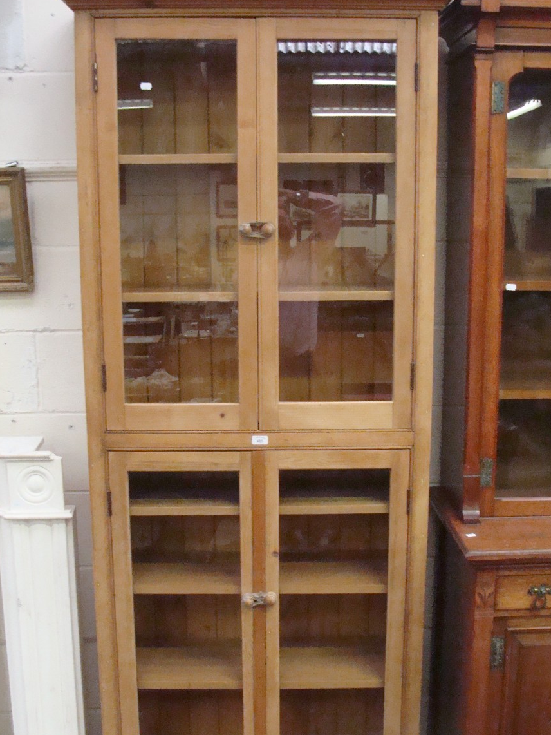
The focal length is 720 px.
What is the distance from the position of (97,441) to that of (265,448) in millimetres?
378

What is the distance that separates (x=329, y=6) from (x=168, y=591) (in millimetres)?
1356

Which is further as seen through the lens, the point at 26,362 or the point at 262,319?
the point at 26,362

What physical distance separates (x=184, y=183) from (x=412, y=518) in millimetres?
922

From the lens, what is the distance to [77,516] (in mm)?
2004

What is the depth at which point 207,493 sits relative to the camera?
66.7 inches

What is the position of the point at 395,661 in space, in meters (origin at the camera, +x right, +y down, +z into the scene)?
(0.29, 0.71, 1.71)

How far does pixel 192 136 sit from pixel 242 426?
0.66 metres

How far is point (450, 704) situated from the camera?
182cm

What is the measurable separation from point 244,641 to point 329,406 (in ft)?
1.99

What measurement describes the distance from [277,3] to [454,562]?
1.36 metres

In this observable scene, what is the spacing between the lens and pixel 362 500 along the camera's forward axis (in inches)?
66.9

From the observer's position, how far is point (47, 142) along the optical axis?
1.88m

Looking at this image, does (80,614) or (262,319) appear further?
(80,614)

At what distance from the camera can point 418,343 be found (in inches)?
63.0

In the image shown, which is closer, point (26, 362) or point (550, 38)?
point (550, 38)

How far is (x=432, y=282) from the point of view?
62.6 inches

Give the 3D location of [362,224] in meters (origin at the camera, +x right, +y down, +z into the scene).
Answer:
(0.20, -0.32, 1.65)

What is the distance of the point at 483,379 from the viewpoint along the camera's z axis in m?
1.68

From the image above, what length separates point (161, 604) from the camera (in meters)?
1.77

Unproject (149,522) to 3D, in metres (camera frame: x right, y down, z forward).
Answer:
(-0.30, 0.37, 1.71)
